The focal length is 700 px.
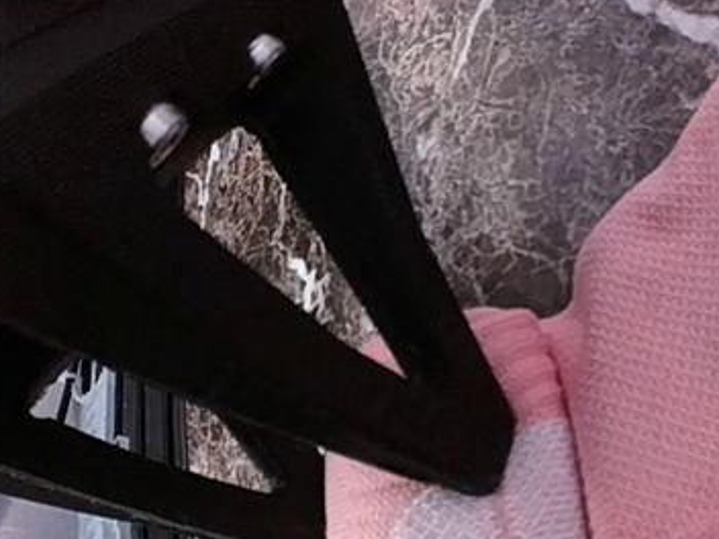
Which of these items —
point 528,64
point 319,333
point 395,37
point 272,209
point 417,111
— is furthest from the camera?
point 272,209

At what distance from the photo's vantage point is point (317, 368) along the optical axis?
0.076 meters

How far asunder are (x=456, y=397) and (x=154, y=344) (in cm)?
4.4

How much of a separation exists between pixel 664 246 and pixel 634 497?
3.6cm

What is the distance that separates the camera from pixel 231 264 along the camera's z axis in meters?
0.071

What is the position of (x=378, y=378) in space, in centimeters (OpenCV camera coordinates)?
(0.2, 1.3, 8.3)

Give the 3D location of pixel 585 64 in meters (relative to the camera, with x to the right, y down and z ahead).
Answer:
(0.046, -0.044, 0.138)

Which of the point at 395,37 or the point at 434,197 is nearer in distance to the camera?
the point at 434,197

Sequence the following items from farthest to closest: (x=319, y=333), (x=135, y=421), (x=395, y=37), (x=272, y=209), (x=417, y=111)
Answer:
(x=135, y=421)
(x=272, y=209)
(x=395, y=37)
(x=417, y=111)
(x=319, y=333)

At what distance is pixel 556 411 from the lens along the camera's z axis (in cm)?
10.1

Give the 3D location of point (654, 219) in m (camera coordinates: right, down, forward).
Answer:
(0.043, -0.008, 0.096)

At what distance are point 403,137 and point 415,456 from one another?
117mm

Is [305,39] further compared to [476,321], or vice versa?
[476,321]

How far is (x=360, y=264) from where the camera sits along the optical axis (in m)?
0.097

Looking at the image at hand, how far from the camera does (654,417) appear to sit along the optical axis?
3.44 inches

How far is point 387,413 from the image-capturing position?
8.2cm

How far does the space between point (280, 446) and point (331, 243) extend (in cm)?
4.4

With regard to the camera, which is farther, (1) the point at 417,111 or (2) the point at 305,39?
(1) the point at 417,111

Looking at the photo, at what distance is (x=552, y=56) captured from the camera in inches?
5.79

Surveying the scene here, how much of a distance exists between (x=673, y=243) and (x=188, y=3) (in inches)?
2.81

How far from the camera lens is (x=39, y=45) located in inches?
2.32

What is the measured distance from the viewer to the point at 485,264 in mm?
144
